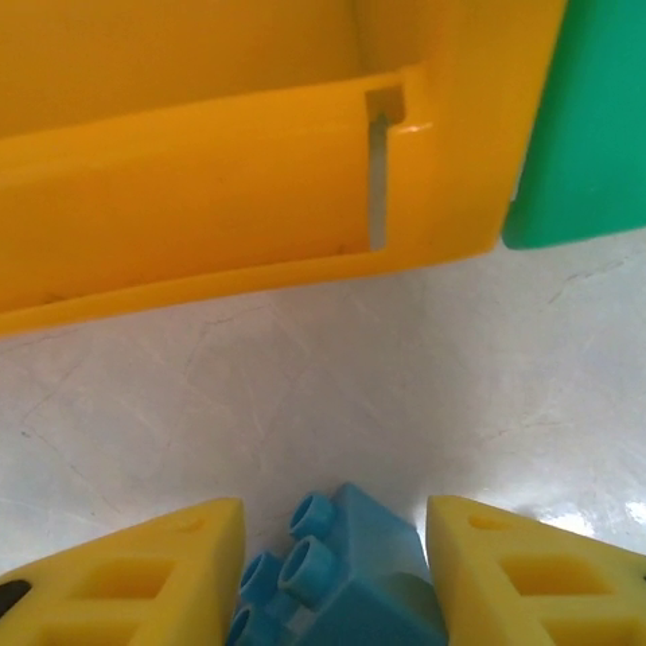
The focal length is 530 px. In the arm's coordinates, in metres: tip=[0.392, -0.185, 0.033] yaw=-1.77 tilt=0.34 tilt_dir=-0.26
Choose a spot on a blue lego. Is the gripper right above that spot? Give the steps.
Blue lego: at (351, 584)
Spot straight below the gripper: (334, 524)
Error right in the picture ~ 0.002 m
Error up in the picture ~ -0.001 m
Picture right, in the arm's axes = (cos(yaw), sin(yaw)) = (cos(-1.77), sin(-1.77)) = (-0.198, -0.980)
Picture up, in the arm's axes = (-sin(yaw), cos(yaw)) = (0.980, -0.198)
Move = error right * picture right + error up * picture up = 0.002 * (-0.198, -0.980) + (-0.001) * (0.980, -0.198) = (-0.001, -0.002) m
New position = tip + move = (0.392, -0.185) + (-0.001, -0.002) = (0.391, -0.187) m
Length of the move = sqrt((-0.001)**2 + (-0.002)**2) = 0.002 m
Lined up (within 0.02 m)? 0.002 < 0.02, so yes
